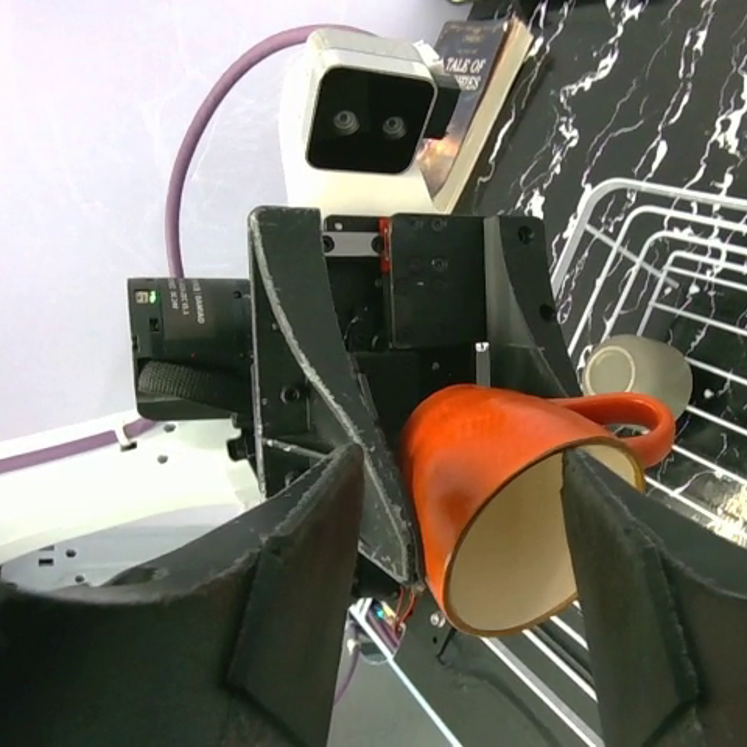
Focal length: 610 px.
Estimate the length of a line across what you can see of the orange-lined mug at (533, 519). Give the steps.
Real size ≈ 6.1 cm
Opposite edges: (528, 625), (539, 398)
Size in the image = √((539 − 528)² + (625 − 398)²) = 227 px
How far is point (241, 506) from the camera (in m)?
0.333
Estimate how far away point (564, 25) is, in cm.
61.7
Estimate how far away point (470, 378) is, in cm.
25.0
